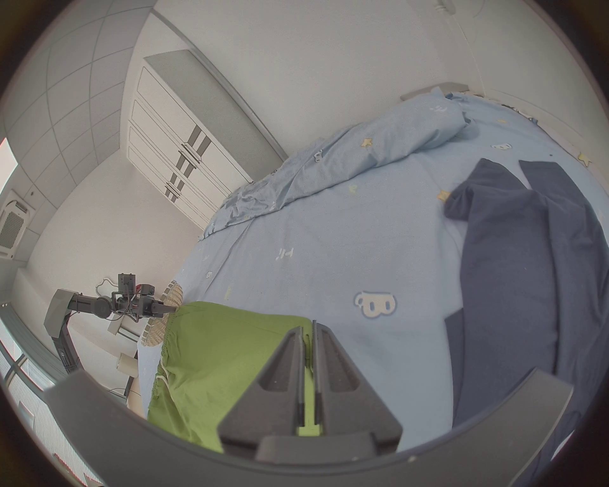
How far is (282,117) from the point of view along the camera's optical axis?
48.10 inches

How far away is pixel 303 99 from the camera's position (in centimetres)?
105.4

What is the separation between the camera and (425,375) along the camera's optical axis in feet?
0.35

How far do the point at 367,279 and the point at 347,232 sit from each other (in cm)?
10.7

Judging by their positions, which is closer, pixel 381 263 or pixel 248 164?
pixel 381 263

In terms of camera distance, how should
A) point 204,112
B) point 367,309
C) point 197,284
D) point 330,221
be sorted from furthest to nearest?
1. point 204,112
2. point 197,284
3. point 330,221
4. point 367,309

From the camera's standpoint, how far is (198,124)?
923 mm

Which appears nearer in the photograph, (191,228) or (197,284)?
(197,284)

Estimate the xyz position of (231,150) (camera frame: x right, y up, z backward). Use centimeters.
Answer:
(-56.5, 72.7, -111.0)

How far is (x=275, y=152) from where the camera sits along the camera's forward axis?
58.99 inches

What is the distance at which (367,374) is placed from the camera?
0.453 ft

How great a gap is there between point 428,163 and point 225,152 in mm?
1305

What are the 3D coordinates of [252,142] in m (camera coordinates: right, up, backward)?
(-0.457, 0.904, -1.283)

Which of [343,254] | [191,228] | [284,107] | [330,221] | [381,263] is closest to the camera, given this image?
[381,263]

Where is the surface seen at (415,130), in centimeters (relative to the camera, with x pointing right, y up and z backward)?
(27.0, 27.2, -29.7)

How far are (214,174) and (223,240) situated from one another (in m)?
0.93

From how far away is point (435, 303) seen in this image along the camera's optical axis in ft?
0.47

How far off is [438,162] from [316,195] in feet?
1.07

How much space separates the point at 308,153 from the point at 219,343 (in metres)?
0.66

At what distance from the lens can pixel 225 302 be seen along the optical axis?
38.3 centimetres

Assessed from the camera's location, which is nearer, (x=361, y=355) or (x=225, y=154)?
(x=361, y=355)

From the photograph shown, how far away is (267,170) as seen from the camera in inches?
54.30

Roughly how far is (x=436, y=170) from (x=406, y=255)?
0.21 metres
